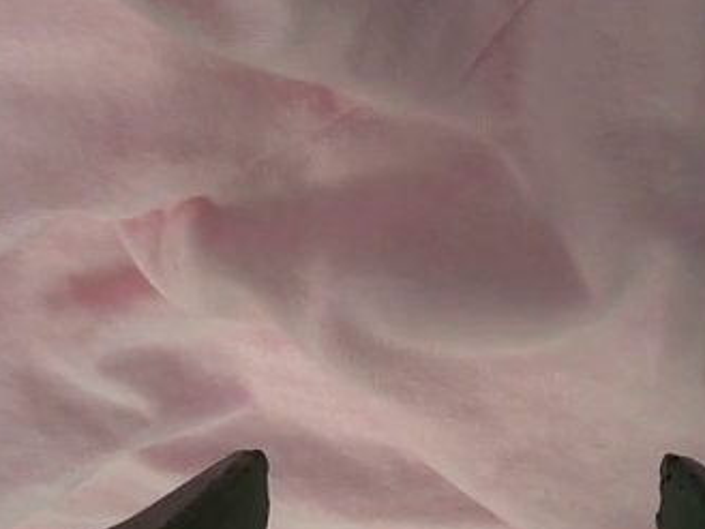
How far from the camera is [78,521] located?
236mm

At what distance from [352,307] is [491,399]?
37 mm

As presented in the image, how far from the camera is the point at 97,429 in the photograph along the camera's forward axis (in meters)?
0.202

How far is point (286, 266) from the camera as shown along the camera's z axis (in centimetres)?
17.0

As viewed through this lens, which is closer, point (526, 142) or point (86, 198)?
point (526, 142)

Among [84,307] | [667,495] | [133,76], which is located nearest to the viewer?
[667,495]

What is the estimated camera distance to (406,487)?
0.684ft

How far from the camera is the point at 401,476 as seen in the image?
20.7cm

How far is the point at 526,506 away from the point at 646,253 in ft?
0.238

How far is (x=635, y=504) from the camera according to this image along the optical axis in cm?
18.4

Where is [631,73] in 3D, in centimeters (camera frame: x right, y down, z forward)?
(4.6, -3.2, 13.9)

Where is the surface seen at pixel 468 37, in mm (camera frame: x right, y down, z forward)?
(20, -38, 144)

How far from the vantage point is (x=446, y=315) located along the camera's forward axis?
0.167 metres

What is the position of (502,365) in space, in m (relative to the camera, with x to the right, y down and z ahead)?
(0.032, 0.021, 0.174)

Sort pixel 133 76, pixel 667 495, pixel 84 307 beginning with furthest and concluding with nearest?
pixel 84 307, pixel 133 76, pixel 667 495

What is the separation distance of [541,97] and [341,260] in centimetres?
5.0

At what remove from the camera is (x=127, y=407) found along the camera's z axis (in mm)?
201

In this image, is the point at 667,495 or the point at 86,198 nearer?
the point at 667,495

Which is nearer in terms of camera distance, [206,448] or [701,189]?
[701,189]

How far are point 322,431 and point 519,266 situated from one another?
0.239 ft

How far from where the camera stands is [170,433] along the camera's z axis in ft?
0.670

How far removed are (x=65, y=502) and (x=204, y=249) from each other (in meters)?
0.101

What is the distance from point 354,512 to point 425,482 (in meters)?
0.023
